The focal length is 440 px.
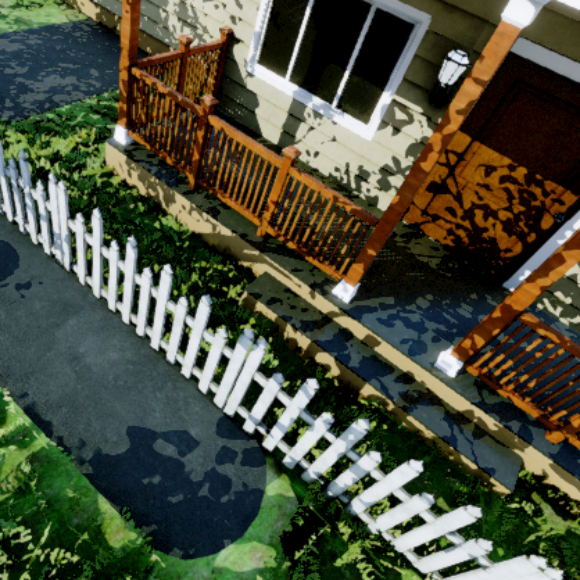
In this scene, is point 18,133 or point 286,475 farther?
point 18,133

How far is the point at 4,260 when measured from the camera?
4.21 metres

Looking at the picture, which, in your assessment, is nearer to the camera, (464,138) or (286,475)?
(286,475)

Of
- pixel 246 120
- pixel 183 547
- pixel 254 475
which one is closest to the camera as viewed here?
pixel 183 547

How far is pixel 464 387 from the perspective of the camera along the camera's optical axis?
175 inches

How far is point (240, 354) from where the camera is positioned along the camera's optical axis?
3.42 meters

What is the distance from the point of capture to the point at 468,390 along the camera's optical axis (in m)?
4.43

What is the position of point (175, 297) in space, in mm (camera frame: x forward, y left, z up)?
(4508, 1211, -82)

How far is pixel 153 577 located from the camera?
302 centimetres

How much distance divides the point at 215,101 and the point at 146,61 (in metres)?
1.21

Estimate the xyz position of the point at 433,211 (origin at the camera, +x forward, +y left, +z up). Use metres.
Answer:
(5.81, -1.73, 0.97)

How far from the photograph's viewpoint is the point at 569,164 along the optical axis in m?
4.88

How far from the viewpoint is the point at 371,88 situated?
17.8ft

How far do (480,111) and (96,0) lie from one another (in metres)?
7.17

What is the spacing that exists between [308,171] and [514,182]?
2407mm

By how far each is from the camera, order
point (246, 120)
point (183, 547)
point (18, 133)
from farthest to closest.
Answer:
1. point (246, 120)
2. point (18, 133)
3. point (183, 547)

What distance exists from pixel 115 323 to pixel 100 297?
0.34 metres

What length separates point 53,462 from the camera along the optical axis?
10.6 ft

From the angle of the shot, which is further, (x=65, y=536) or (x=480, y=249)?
(x=480, y=249)

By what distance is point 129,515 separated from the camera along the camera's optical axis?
3.09 m

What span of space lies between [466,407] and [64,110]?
635 cm

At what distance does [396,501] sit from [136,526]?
2.15m

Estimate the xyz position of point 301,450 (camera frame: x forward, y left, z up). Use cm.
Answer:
(363, -7, -130)
